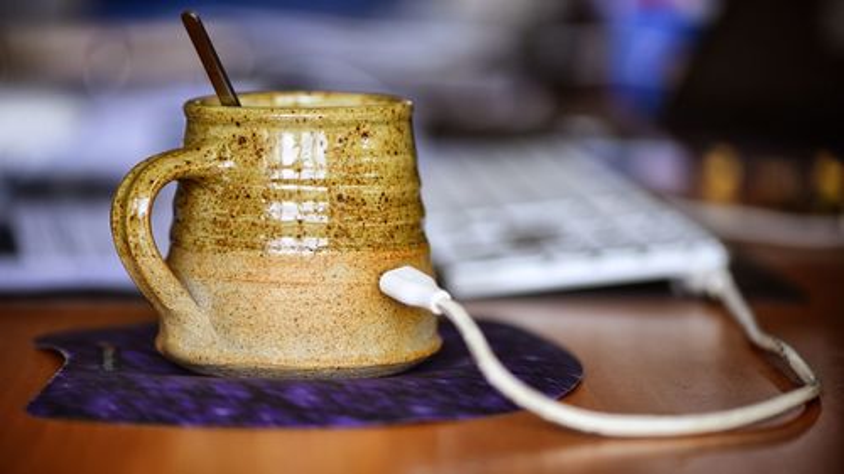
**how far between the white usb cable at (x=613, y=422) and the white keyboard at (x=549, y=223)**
It's about 0.346 m.

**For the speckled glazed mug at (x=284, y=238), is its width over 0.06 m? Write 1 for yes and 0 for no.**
1

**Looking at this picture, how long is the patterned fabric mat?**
That's around 0.181 m.

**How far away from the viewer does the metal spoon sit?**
The camera is 0.680 m from the metal spoon.

